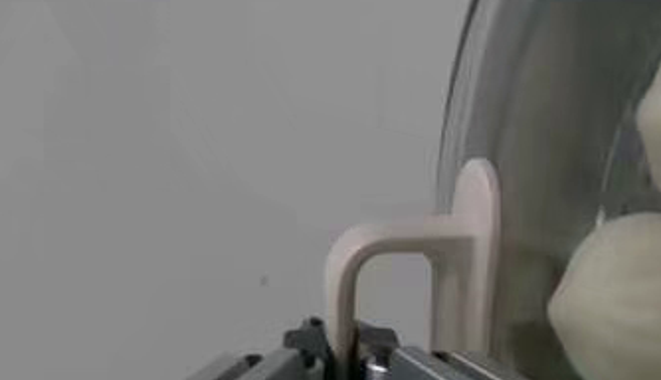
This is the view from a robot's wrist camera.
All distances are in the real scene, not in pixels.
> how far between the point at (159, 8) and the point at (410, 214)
~10 inches
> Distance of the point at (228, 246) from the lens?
~19 inches
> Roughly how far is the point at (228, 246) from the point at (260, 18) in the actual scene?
~7 inches
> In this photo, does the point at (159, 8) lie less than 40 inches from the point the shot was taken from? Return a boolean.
true
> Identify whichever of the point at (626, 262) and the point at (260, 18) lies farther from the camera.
the point at (260, 18)
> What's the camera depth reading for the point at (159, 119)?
~19 inches
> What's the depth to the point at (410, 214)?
~20 inches
